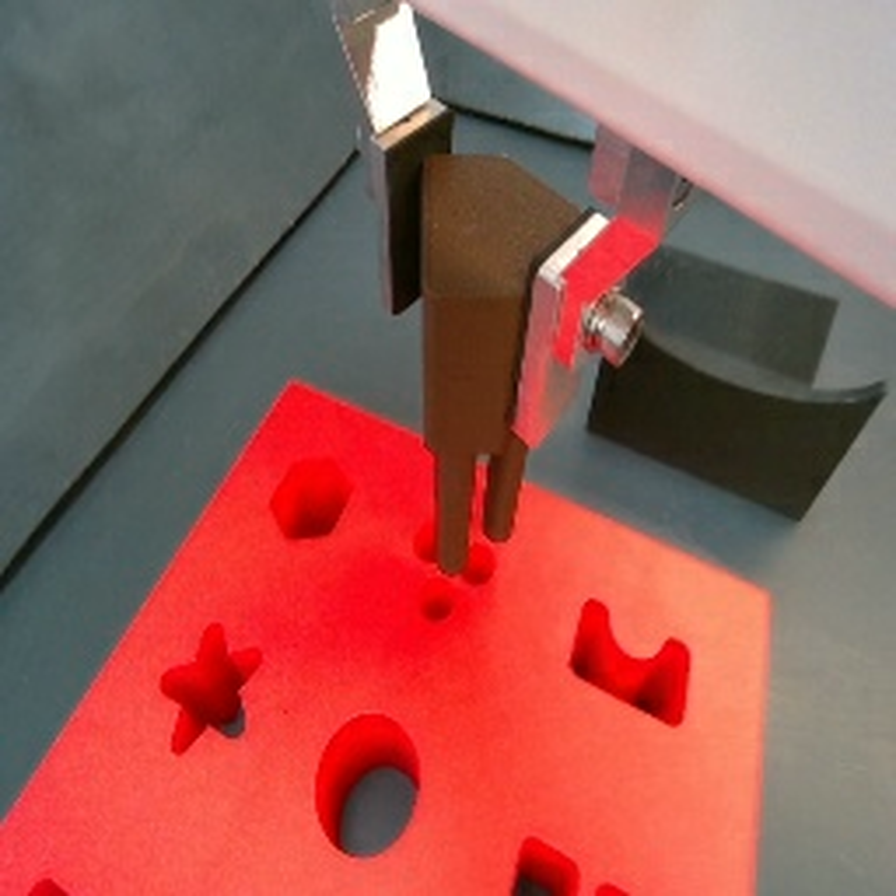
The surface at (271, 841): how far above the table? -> 4.9 centimetres.
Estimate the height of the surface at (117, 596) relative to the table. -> 0.0 centimetres.
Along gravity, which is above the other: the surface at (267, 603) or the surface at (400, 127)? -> The surface at (400, 127).
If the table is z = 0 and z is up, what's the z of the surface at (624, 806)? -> 4.8 centimetres.
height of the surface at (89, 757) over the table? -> 4.9 centimetres.
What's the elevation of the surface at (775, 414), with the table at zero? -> 4.8 centimetres.
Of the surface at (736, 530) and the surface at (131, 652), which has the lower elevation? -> The surface at (736, 530).
